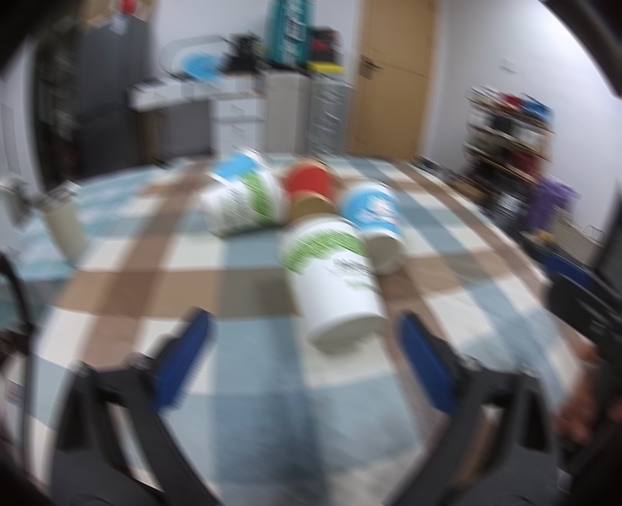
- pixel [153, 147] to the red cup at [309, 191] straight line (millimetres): 2185
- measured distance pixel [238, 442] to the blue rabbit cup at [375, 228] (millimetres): 201
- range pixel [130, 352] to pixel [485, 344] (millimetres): 311
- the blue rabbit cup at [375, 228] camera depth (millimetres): 211
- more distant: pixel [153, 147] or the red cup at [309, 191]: pixel [153, 147]
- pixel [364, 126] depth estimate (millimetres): 2191
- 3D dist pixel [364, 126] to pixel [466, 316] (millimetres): 2420
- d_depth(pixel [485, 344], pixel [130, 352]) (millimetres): 26
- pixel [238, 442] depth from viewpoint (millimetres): 104
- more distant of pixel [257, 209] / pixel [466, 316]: pixel [257, 209]
